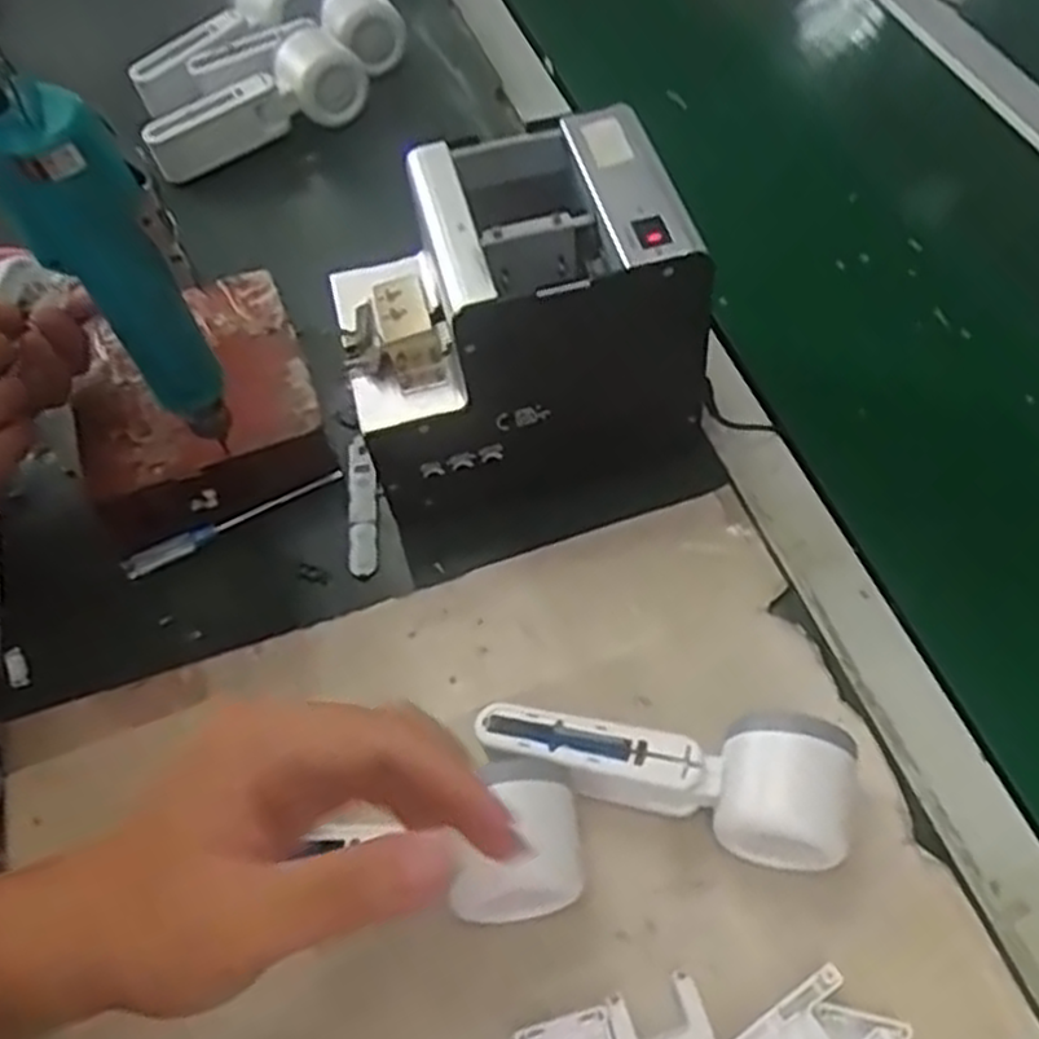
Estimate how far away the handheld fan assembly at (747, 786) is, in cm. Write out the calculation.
Edge pixels: (478, 741), (857, 754)
Actual size across the line of sight ≈ 17.1 cm
Apparent size = sqrt((857 - 478)^2 + (754 - 741)^2) = 379 px
Focal length ≈ 960 px
Distance = focal length * actual size / apparent size = 960 * 17.1 / 379 = 43.3 cm
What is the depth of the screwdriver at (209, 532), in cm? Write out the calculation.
Edge pixels: (125, 572), (340, 470)
Actual size across the line of sight ≈ 13.6 cm
Apparent size = sqrt((340 - 125)^2 + (572 - 470)^2) = 238 px
Distance = focal length * actual size / apparent size = 960 * 13.6 / 238 = 54.9 cm
